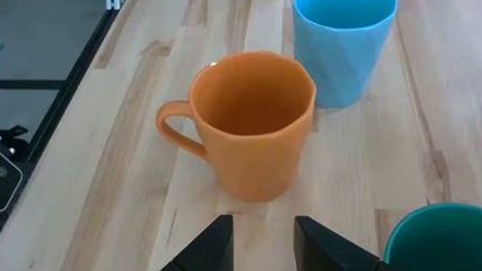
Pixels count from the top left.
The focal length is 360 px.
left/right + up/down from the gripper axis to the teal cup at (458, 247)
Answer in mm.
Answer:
The gripper should go 110mm right and 52mm down.
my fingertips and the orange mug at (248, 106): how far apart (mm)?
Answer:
198mm, roughly.
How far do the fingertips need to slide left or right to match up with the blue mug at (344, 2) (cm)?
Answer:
It's 8.8cm right.
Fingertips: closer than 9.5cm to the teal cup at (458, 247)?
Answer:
no
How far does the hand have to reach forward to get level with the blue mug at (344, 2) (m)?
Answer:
0.271m in the pointing direction.
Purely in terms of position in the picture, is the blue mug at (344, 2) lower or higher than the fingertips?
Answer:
In the picture, the blue mug at (344, 2) appears higher than the fingertips.
